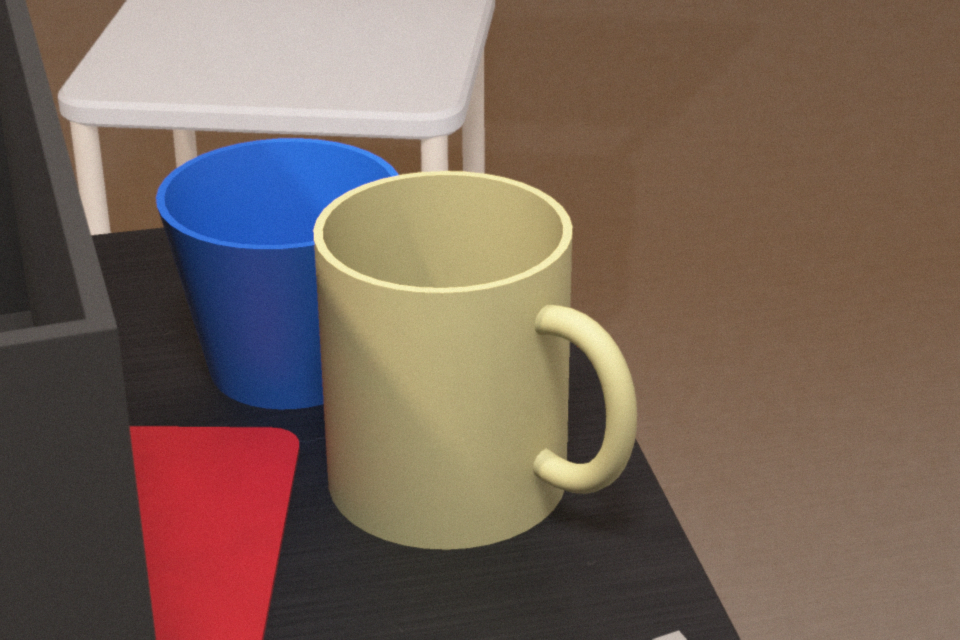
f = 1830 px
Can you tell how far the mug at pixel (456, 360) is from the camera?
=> 23.0 in
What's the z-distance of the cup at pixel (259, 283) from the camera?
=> 25.9 in
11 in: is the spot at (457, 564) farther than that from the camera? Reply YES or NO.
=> YES
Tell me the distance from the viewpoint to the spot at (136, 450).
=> 26.4 in
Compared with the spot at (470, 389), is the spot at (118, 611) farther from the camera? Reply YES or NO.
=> NO
